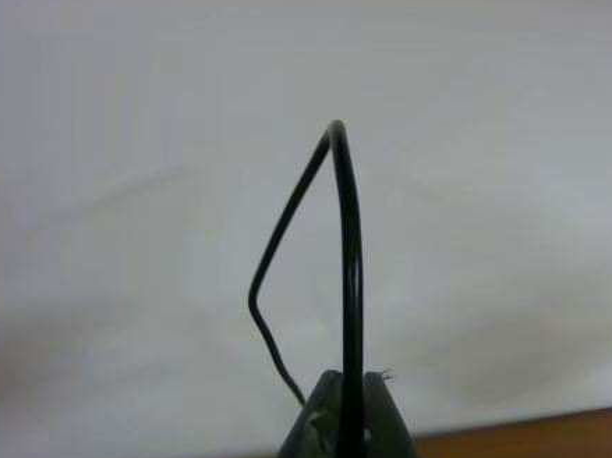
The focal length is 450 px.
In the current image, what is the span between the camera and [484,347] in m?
0.32

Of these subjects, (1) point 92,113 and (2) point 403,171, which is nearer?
(1) point 92,113

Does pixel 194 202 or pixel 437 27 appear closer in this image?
pixel 437 27

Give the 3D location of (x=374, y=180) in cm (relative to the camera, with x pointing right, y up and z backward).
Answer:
(3.4, 2.4, -22.0)

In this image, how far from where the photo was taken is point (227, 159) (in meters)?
0.20

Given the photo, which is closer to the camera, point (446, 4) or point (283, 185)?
point (446, 4)

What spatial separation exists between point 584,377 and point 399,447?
411mm

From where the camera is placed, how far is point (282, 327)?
28.0 cm

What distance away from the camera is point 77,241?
22.4 cm

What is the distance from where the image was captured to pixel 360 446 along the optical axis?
66mm

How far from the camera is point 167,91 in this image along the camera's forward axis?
184 mm

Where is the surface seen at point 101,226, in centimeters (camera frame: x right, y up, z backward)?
(-9.3, 0.1, -22.0)

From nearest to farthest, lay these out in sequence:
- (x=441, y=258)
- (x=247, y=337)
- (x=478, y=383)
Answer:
(x=441, y=258) → (x=247, y=337) → (x=478, y=383)

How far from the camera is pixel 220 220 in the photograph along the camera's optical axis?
22.5 centimetres

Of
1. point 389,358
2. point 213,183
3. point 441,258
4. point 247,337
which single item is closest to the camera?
point 213,183

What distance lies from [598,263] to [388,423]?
28.2 cm

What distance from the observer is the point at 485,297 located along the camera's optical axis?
28.7 centimetres

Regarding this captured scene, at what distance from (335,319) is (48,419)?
195 millimetres

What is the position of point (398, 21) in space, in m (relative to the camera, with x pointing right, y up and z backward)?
(0.036, 0.081, -0.175)

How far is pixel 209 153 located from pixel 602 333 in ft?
1.09

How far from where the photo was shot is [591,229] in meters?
0.26

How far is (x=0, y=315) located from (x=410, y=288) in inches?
8.61

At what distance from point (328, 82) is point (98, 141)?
0.10 m
